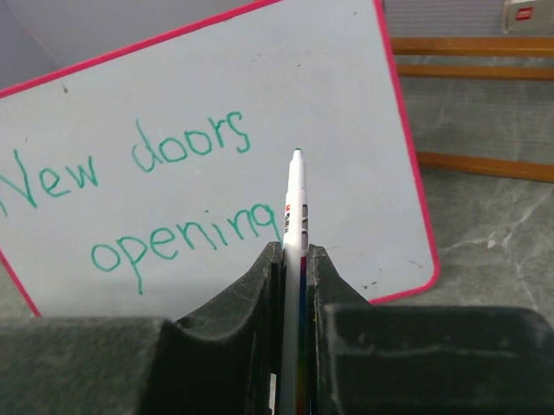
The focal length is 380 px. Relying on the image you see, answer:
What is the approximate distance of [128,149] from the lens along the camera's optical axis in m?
0.353

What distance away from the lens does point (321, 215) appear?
35.5 cm

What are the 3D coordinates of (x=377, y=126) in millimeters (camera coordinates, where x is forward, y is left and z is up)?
(322, -89, 71)

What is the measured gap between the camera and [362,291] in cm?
37.7

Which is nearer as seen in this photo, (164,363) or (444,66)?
(164,363)

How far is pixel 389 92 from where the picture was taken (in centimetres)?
31.1

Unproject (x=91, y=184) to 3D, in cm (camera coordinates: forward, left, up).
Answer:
(36.8, 17.2, 2.2)

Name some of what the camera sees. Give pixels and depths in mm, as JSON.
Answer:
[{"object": "white marker", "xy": [293, 194], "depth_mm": 167}]

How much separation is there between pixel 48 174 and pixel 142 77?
0.131 meters

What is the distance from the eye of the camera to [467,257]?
40.0 centimetres

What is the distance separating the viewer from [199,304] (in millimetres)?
400

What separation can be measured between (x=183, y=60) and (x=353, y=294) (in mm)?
289

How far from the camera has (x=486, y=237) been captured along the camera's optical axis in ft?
1.327

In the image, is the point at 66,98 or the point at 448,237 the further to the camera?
the point at 448,237

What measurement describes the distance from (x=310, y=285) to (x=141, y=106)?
0.949 feet

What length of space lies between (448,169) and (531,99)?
163 mm

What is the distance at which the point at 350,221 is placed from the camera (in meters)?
0.353

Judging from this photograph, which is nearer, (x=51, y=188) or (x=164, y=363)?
(x=164, y=363)
